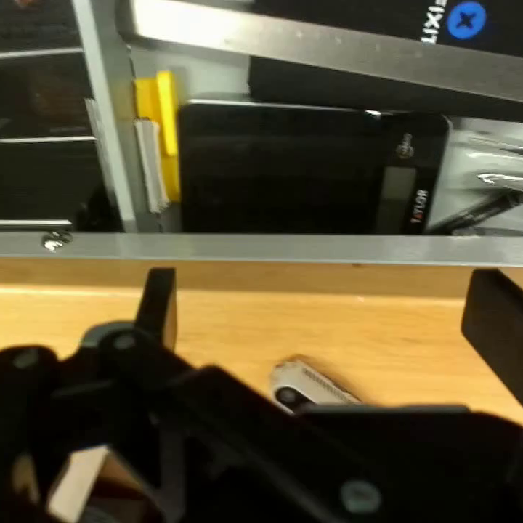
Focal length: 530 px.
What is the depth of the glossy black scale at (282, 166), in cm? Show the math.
Physical size ≈ 19.4 cm
Edge pixels: (179, 166), (439, 170)
Apparent size = √((439 - 179)² + (170 - 166)²) = 260 px
Depth = focal length · physical size / apparent size = 530 · 19.4 / 260 = 39.5 cm
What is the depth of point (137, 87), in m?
0.405
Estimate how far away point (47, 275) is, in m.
0.350
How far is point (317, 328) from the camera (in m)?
0.339
